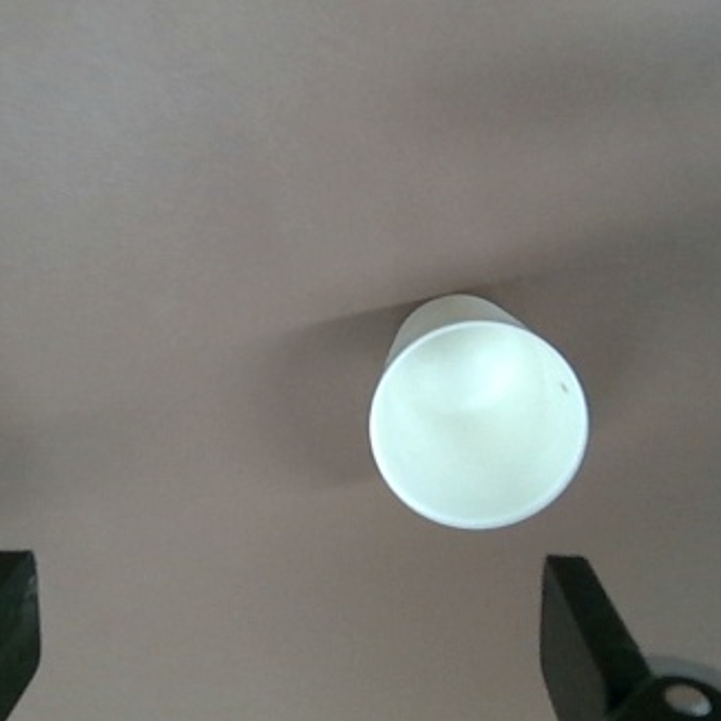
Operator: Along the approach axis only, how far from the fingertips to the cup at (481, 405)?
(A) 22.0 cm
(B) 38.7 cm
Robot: A
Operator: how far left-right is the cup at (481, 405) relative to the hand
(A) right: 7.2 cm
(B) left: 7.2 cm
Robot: A
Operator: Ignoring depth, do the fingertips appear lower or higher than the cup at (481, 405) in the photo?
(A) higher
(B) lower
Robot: B
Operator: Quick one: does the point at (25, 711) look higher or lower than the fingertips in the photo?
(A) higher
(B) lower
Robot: B
